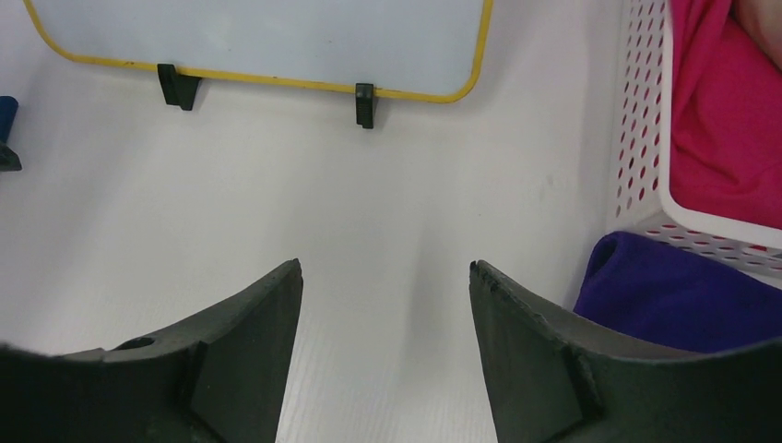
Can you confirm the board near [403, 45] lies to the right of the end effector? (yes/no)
yes
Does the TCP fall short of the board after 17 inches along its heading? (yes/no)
no
